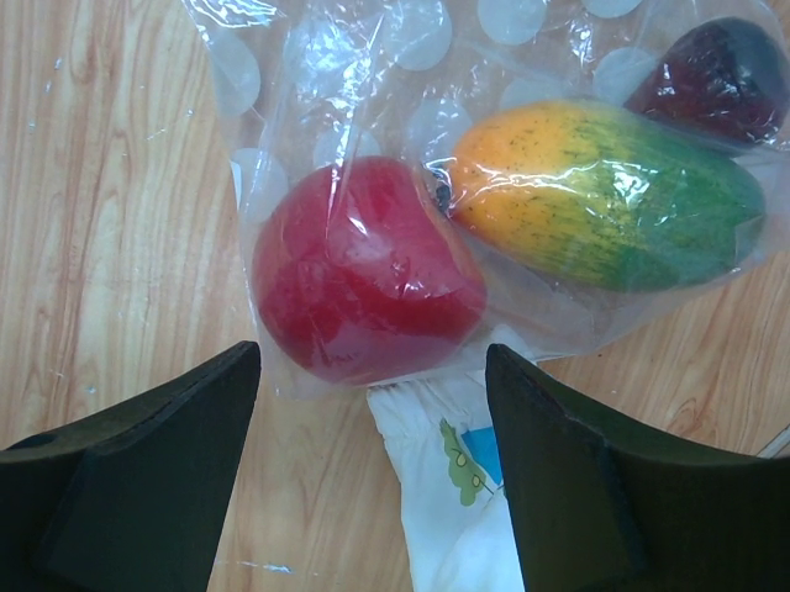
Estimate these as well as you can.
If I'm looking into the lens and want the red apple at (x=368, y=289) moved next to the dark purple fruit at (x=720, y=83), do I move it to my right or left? left
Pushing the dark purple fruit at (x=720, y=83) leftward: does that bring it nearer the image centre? yes
